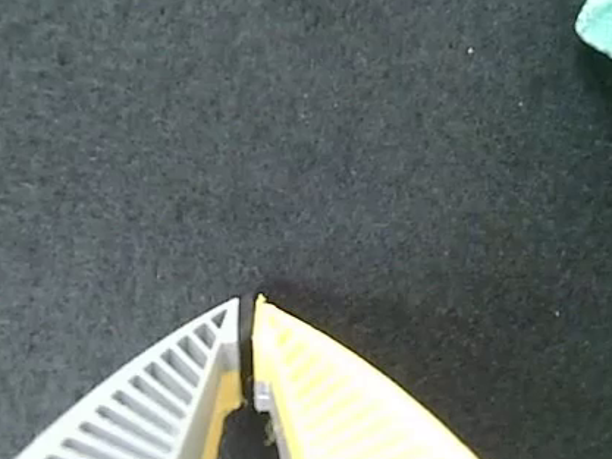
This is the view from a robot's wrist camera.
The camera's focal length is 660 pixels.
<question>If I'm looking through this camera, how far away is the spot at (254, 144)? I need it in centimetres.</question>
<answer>approx. 16.9 cm</answer>
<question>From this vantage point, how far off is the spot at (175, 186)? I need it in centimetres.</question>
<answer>approx. 16.8 cm</answer>
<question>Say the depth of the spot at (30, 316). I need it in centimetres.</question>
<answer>approx. 16.5 cm</answer>
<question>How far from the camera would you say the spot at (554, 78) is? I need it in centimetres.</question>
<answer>approx. 17.1 cm</answer>
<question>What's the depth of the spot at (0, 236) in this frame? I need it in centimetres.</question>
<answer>approx. 16.6 cm</answer>
